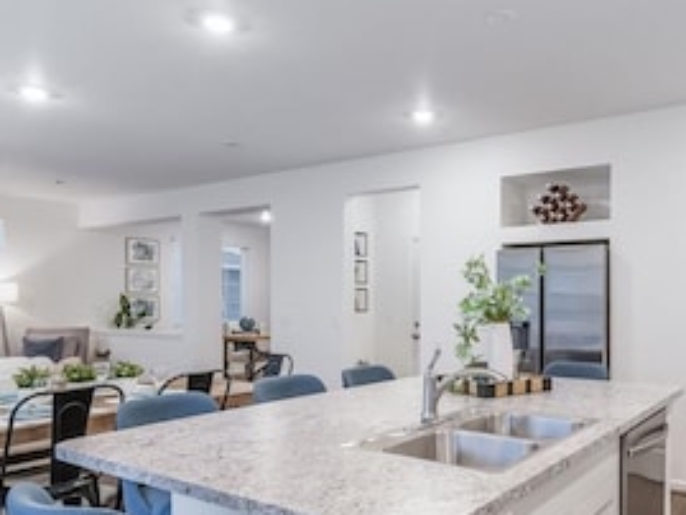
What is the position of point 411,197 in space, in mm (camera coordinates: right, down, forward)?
(891, -685, 7072)

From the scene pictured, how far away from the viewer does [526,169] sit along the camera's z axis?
4742 mm

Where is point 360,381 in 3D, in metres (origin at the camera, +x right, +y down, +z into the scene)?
(0.14, 0.71, 3.43)

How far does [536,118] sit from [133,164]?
4.27m

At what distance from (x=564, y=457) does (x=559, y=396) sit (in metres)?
1.11

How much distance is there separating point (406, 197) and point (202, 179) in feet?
7.74

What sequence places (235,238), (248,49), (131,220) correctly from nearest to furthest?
1. (248,49)
2. (131,220)
3. (235,238)

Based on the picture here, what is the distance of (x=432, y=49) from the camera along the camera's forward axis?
10.9 feet

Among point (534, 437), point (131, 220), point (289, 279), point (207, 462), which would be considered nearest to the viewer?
point (207, 462)

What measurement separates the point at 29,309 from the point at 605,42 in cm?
821

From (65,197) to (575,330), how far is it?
7.31 m

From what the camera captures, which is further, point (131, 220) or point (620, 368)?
point (131, 220)

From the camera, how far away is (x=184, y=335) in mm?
7895

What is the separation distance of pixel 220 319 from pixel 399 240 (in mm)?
2535

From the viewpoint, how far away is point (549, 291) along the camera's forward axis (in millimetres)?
4342

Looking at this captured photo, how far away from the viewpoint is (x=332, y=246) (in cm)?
629

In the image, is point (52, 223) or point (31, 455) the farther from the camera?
point (52, 223)

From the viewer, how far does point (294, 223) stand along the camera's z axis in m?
6.71

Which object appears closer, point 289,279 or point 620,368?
point 620,368

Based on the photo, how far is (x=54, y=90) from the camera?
178 inches

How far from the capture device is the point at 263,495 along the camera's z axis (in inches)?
54.4

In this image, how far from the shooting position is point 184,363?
7.99 metres

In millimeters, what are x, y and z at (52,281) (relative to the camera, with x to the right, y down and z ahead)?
(-3679, 374, 9274)
